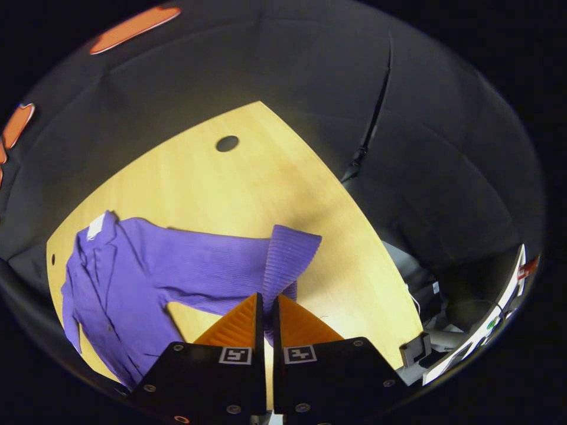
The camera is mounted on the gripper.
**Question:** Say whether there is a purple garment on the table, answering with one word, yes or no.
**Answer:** Yes

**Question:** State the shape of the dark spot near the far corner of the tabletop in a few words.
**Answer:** Round, like an oval

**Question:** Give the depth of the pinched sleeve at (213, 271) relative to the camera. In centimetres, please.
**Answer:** 25.0 centimeters.

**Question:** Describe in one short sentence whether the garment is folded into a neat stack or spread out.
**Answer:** The garment is spread out on the table.

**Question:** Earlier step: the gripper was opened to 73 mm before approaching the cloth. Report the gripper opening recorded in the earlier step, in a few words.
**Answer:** 73 mm

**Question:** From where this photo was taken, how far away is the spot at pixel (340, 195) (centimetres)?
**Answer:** 29.8 centimeters.

